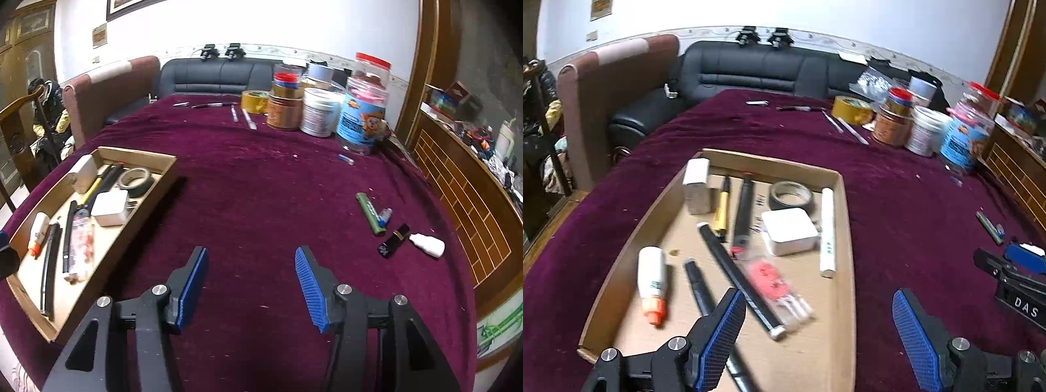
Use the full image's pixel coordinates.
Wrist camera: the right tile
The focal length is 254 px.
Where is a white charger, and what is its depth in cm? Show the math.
Pixel: (790, 231)
Endpoints: (786, 208), (793, 254)
Apparent size = √((793 − 786)² + (254 − 208)²) = 47 px
Physical size ≈ 5.1 cm
Distance = focal length × physical size / apparent size = 254 × 5.1 / 47 = 27.6 cm
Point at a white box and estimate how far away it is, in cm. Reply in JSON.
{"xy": [698, 191], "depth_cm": 25.6}
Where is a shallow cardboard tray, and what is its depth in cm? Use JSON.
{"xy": [841, 361], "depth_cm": 17.5}
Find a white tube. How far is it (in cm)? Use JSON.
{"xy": [827, 233], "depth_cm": 28.1}
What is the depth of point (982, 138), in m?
0.459
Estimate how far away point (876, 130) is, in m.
0.541
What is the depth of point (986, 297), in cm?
27.6
